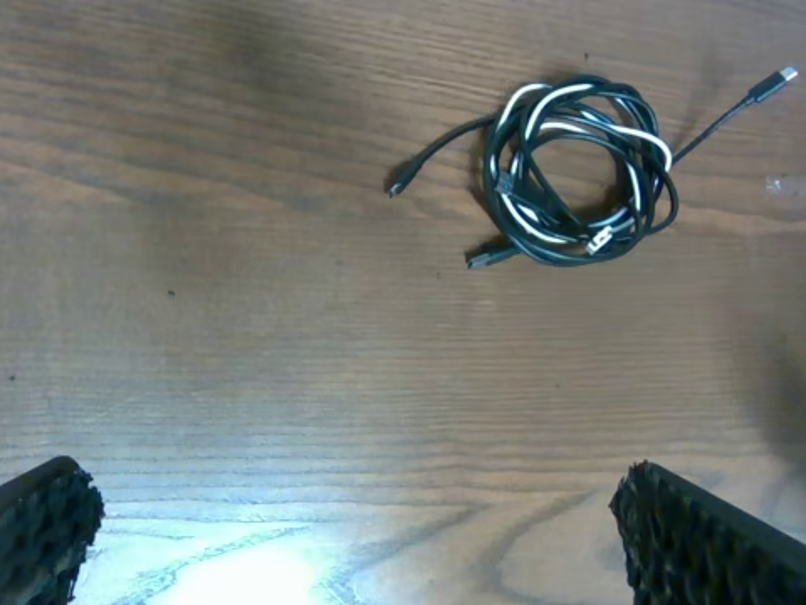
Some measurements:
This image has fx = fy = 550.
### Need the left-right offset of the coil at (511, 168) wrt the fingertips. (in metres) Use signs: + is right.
+0.094

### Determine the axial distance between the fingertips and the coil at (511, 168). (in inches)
10.6

